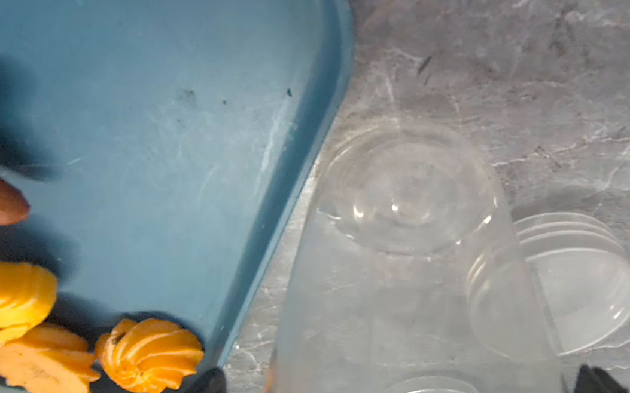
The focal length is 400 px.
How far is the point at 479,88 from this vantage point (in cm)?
11.0

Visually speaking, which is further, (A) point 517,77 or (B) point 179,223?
(B) point 179,223

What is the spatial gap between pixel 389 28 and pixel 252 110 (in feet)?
0.150

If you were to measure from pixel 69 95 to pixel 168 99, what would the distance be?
27 mm

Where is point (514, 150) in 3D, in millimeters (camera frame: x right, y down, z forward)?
(65, -14, 121)

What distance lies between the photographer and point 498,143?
120 mm

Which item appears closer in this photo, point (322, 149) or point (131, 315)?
point (322, 149)

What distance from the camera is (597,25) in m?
0.094

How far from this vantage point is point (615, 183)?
123 mm

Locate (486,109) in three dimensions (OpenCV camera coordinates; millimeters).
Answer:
(52, -25, 113)

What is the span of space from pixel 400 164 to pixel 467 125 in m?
0.025

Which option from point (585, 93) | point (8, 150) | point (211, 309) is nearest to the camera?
point (585, 93)

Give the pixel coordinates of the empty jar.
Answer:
(413, 290)

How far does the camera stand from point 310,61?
0.109m

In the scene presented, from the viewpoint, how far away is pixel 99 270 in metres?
0.176

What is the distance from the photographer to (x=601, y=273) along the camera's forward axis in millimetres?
149

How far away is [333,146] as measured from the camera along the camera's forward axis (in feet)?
0.423

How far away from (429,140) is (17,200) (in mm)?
126
